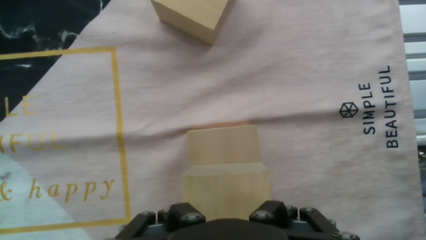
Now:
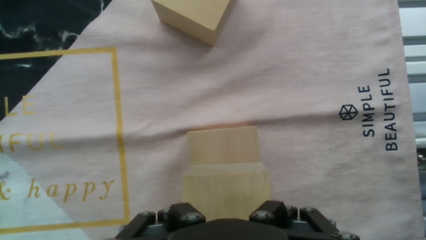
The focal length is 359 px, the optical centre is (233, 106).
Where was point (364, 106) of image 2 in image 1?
[365, 103]
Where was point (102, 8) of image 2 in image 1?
[101, 7]
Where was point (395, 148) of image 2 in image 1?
[396, 145]
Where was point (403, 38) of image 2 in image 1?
[403, 35]
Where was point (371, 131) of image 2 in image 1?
[371, 129]
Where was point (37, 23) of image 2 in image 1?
[37, 23]
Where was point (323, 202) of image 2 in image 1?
[323, 199]
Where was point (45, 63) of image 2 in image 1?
[44, 63]
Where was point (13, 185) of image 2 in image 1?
[15, 185]
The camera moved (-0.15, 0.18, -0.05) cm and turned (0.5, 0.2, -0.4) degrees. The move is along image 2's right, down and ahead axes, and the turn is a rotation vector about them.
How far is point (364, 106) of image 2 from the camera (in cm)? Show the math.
In image 1: (365, 103)
Lens distortion: small
With the camera's turn undone = (365, 103) rotated by (-0.5, -0.2, 0.4) degrees = (364, 107)
Parallax in y = 107 - 106 = 1 px, too small to triangulate
Estimated depth ≈ 36.5 cm
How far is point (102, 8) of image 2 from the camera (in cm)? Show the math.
In image 1: (101, 7)
Lens distortion: small
With the camera's turn undone = (101, 7) rotated by (-0.5, -0.2, 0.4) degrees = (101, 9)
Parallax in x = 101 - 102 = -1 px, too small to triangulate
Estimated depth ≈ 35.9 cm
